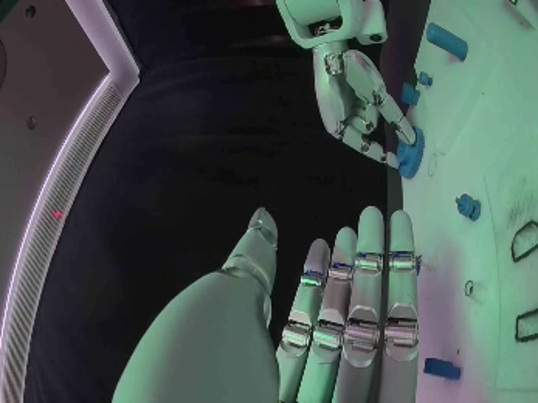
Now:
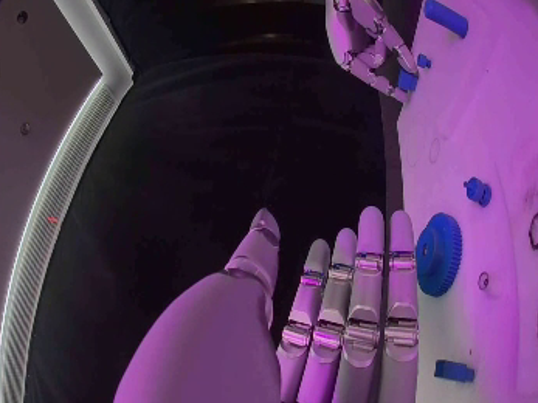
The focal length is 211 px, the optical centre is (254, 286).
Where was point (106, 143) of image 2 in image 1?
[111, 140]
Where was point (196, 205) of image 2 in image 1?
[200, 205]
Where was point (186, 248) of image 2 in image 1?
[190, 247]
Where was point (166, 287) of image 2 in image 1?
[170, 285]
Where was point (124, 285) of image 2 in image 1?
[128, 282]
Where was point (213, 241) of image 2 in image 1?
[216, 241]
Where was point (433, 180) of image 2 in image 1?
[429, 193]
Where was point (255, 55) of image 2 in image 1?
[260, 58]
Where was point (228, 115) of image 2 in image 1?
[233, 117]
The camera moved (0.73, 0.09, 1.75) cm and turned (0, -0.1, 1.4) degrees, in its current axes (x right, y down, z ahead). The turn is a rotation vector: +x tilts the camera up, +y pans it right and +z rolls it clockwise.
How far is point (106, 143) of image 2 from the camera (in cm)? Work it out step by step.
Match in image 1: (111, 140)
Lens distortion: too large to triangulate
Estimated depth ≈ 97.7 cm
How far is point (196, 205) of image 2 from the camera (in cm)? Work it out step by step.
Match in image 1: (200, 205)
Lens distortion: too large to triangulate
Estimated depth ≈ 71.8 cm
